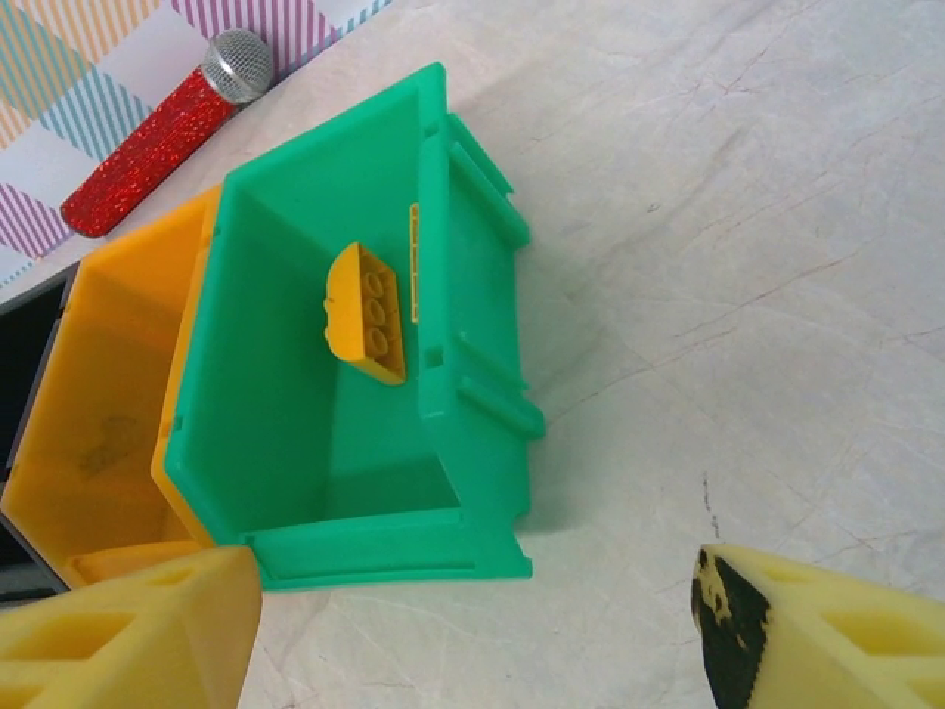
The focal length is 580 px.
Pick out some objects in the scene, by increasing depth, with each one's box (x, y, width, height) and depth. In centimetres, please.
green plastic bin: [165, 65, 380, 524], 24.8 cm
yellow toy block: [325, 242, 81, 144], 25.6 cm
orange plastic bin: [0, 188, 220, 400], 28.8 cm
red glitter microphone: [61, 30, 214, 208], 43.2 cm
colorful patterned cloth: [0, 0, 391, 288], 46.0 cm

